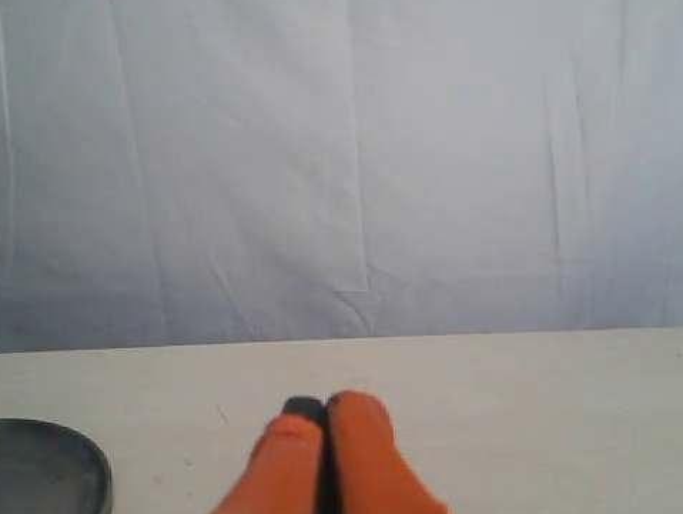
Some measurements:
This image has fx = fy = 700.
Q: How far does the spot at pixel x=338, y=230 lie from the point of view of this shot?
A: 80.1 centimeters
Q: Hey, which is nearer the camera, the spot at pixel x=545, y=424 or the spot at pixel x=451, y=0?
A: The spot at pixel x=545, y=424
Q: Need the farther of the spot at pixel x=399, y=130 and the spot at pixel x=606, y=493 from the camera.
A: The spot at pixel x=399, y=130
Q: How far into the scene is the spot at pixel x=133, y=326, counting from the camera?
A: 84.7 centimeters
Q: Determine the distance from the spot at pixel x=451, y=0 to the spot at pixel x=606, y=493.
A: 47.9 centimeters
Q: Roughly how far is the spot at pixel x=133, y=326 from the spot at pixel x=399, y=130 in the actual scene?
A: 39.4 centimeters
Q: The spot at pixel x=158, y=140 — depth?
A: 75.8 centimeters
